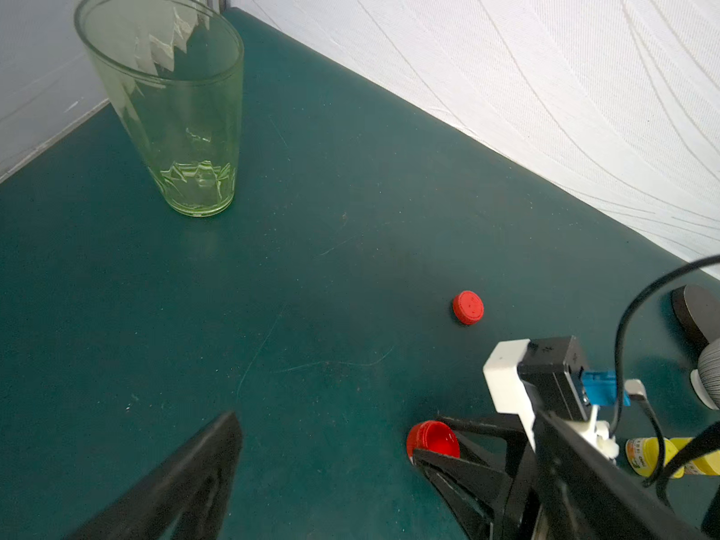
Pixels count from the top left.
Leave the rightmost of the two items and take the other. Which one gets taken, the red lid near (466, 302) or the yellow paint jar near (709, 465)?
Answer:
the red lid
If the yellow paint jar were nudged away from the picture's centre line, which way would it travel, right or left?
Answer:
right
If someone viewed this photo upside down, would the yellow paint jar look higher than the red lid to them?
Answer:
yes
